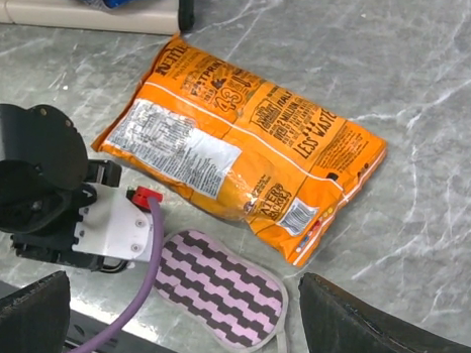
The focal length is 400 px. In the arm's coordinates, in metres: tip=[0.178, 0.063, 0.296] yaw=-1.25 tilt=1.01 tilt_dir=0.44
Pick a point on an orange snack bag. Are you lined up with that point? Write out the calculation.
Orange snack bag: at (245, 147)
Spot straight below the gripper: (245, 280)
Error right in the picture ≈ 0.003 m
Error up in the picture ≈ 0.138 m
Picture right, in the arm's axes = (cos(yaw), sin(yaw)) = (cos(-1.25), sin(-1.25)) = (0.315, -0.949)
Picture up, in the arm's axes = (-sin(yaw), cos(yaw)) = (0.949, 0.315)
Move = error right × picture right + error up × picture up = 0.003 × (0.315, -0.949) + 0.138 × (0.949, 0.315) = (0.132, 0.041) m
Target = tip + move = (0.178, 0.063) + (0.132, 0.041) = (0.310, 0.104) m
Distance to move = √(0.132² + 0.041²) = 0.138 m
Lined up (within 0.02 m)? 0.138 ≥ 0.02, so no
